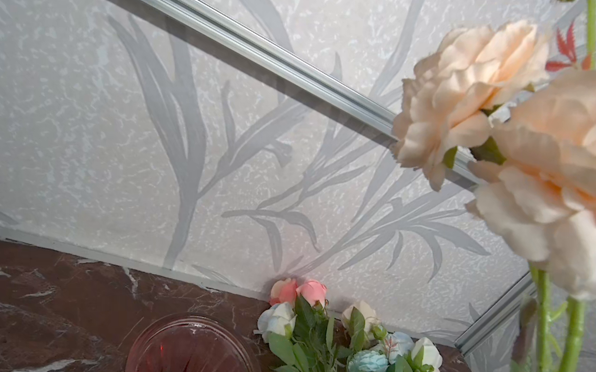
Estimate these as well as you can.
range to the point at (395,237) (meters): 0.670
depth at the point at (590,370) (meters): 0.666
measured distance the point at (36,115) to the point at (0,319) (meters): 0.254
depth reading for the point at (201,75) (meters): 0.447
the point at (484,10) distance to camera (meters): 0.497
